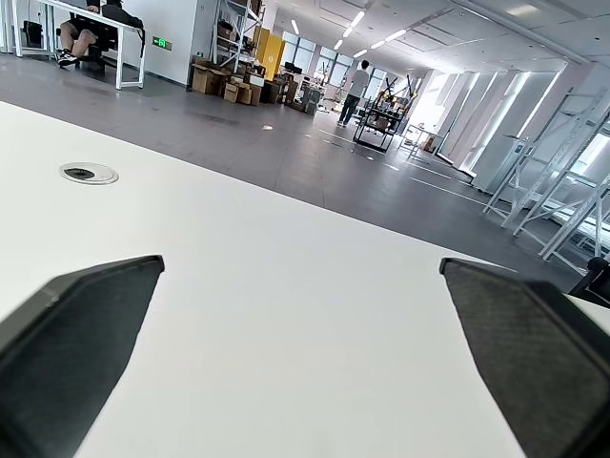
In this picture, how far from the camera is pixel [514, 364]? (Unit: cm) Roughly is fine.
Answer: 7 centimetres.
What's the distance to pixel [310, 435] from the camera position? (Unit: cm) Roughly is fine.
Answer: 17 centimetres.
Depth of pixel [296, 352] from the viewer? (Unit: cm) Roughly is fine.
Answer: 22 centimetres.
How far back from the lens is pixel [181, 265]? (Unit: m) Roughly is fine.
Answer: 0.26 metres.
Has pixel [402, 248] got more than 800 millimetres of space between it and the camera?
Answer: No.
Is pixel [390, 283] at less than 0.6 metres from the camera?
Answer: Yes.
